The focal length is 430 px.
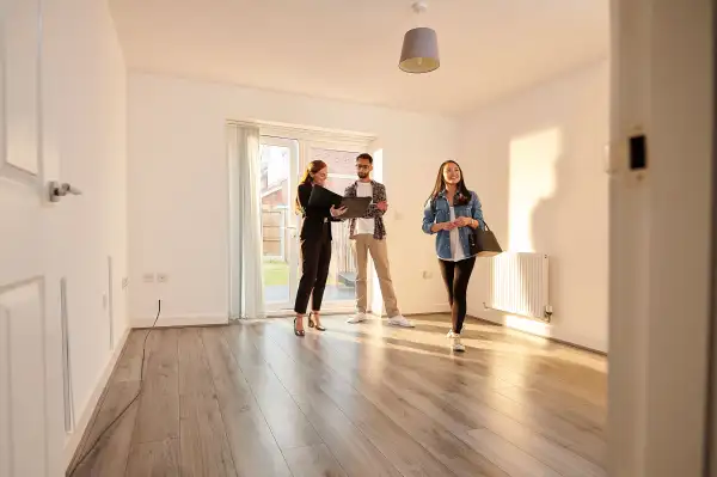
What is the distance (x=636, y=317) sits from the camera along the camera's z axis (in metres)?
0.51

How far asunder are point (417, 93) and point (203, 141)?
209 centimetres

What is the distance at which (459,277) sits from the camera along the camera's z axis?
10.0 ft

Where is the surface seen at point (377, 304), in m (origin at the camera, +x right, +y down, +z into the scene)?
(0.20, 0.71, 4.68)

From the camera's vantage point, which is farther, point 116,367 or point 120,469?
point 116,367

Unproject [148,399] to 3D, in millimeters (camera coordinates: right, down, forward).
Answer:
(-1023, 787, 2107)

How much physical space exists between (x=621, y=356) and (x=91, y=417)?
211 cm

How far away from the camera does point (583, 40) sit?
3.07m

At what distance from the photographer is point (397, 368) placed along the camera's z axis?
8.79 feet

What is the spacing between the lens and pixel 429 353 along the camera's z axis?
10.1ft

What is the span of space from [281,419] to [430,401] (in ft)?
2.42

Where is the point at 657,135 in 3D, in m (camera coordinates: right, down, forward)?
(0.34, -0.12, 0.49)

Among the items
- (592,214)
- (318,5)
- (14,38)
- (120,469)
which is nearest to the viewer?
(14,38)

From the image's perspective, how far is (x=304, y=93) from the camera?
425cm

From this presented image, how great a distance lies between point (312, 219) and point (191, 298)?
140 centimetres

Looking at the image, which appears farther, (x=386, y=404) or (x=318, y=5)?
(x=318, y=5)

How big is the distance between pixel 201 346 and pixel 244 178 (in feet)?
5.47

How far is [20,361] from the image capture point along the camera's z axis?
793 mm

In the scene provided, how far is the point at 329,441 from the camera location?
168 centimetres

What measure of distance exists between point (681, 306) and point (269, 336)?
10.8 feet

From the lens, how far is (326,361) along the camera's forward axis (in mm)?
2814

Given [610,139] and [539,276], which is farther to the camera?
[539,276]

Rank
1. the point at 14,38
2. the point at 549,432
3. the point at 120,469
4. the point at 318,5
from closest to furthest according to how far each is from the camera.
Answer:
the point at 14,38 → the point at 120,469 → the point at 549,432 → the point at 318,5
